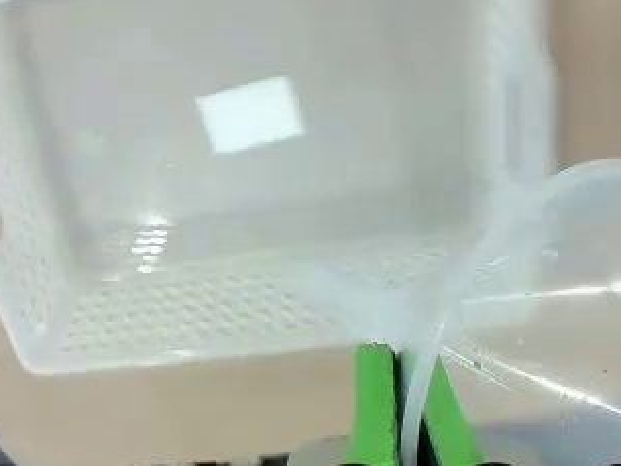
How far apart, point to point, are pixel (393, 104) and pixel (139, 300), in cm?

19.1cm

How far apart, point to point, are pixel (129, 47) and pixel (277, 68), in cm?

8.2cm

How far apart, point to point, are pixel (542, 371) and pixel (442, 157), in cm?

25.4cm

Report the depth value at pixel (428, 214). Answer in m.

It's about 0.433m away.

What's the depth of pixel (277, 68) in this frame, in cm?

Its depth is about 38.8cm.

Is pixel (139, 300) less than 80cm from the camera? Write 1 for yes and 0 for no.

1

